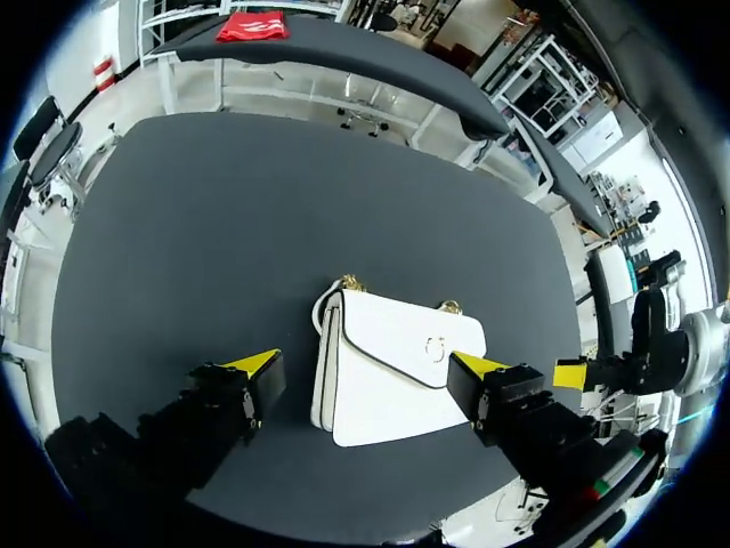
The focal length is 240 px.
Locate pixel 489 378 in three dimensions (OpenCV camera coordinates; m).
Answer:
(0.043, 0.037, 0.070)

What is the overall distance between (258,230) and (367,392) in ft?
0.728

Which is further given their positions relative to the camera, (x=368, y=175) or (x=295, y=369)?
(x=368, y=175)

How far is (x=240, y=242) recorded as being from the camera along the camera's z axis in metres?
0.261

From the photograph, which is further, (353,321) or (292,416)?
(292,416)

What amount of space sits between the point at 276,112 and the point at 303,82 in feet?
2.082

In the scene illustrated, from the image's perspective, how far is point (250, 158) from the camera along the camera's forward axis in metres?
0.306

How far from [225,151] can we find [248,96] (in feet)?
5.691

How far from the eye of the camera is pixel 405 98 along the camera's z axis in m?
1.928

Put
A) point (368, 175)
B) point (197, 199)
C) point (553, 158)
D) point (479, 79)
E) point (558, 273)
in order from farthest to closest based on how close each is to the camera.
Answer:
point (479, 79)
point (553, 158)
point (558, 273)
point (368, 175)
point (197, 199)

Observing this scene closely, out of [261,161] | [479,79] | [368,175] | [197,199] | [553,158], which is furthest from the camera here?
[479,79]

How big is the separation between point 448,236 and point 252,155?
344 mm

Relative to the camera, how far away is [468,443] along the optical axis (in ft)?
0.894

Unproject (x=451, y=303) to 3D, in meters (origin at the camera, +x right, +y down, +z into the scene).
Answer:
(0.126, 0.046, 0.336)

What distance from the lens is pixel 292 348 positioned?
0.244 meters

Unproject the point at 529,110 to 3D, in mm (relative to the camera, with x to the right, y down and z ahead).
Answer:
(2420, -2361, 2314)

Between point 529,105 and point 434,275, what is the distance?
3.834 meters

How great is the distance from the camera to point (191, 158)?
0.270 metres

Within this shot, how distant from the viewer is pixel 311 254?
0.954 feet

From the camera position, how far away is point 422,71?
2.459ft

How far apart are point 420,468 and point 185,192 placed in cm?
49.2

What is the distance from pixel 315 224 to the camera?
306 millimetres
